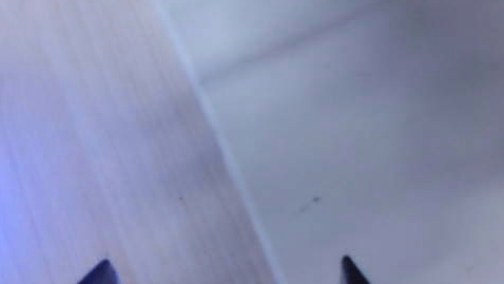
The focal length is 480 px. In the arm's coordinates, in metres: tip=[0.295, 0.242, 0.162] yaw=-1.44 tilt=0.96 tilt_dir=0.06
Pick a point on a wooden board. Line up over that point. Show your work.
Wooden board: at (79, 157)
Spot straight below the gripper: (229, 274)
Offset right in the picture ≈ -0.077 m
Offset up in the picture ≈ 0.051 m
Picture right, in the arm's axes = (cos(yaw), sin(yaw)) = (cos(-1.44), sin(-1.44)) = (0.130, -0.991)
Picture up, in the arm's axes = (-sin(yaw), cos(yaw)) = (0.991, 0.130)
Move = offset right × picture right + offset up × picture up = -0.077 × (0.130, -0.991) + 0.051 × (0.991, 0.130) = (0.041, 0.083) m
New position = tip + move = (0.295, 0.242) + (0.041, 0.083) = (0.336, 0.325) m
Distance to move = √(0.041² + 0.083²) = 0.093 m
Lined up before moving (within 0.02 m)? 0.093 ≥ 0.02, so no
